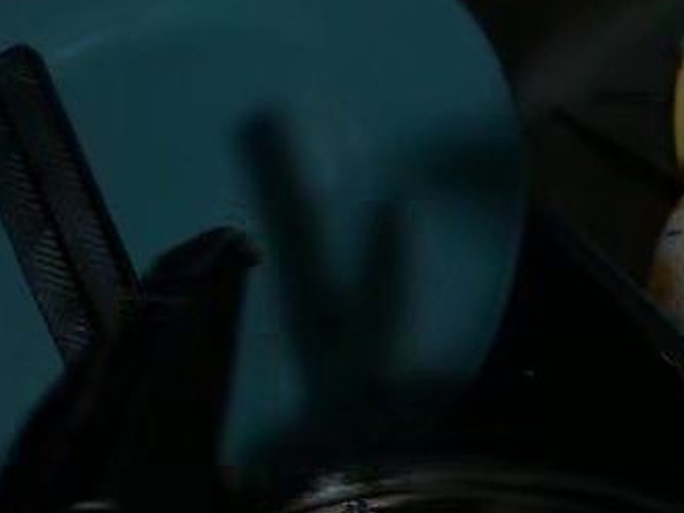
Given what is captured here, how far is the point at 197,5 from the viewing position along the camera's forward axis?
26.0cm

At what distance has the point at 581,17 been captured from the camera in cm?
43.6

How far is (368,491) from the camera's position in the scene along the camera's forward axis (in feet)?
0.532

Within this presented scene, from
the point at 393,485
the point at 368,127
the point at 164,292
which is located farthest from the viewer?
the point at 368,127

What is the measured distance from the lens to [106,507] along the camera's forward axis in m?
0.073

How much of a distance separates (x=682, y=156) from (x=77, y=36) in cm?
27.7

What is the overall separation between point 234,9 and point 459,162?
94 millimetres

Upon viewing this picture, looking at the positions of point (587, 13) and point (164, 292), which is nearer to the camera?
point (164, 292)

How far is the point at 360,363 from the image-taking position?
7.68 inches

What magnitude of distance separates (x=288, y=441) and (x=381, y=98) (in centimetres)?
9.2

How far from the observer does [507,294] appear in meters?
0.188

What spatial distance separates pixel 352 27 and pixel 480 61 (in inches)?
1.69

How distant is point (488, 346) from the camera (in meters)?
0.184

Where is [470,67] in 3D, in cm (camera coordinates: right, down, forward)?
(3.3, -4.9, 21.3)

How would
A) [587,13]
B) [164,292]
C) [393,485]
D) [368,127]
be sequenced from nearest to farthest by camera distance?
[164,292], [393,485], [368,127], [587,13]

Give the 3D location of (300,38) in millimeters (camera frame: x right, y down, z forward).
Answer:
(-12, -64, 244)

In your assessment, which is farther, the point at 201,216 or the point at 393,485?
the point at 201,216

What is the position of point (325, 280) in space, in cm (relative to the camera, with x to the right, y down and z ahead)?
(-0.4, 0.5, 21.0)

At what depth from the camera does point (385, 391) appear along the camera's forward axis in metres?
0.189

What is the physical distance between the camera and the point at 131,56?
0.263 m

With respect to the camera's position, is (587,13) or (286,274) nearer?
(286,274)

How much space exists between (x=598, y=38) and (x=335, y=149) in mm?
275

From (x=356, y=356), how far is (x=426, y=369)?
0.056 feet
